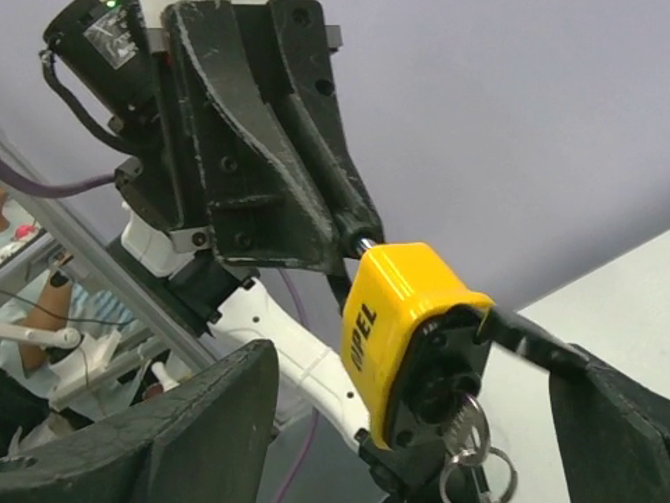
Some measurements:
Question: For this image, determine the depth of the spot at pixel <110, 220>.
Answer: 0.769 m

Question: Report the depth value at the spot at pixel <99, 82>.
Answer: 0.315 m

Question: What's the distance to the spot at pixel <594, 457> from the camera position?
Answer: 0.105 m

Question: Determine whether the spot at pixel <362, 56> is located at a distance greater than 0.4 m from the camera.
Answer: yes

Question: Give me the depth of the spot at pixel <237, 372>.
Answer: 0.121 m

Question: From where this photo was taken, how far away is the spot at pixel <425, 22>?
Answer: 0.676 m

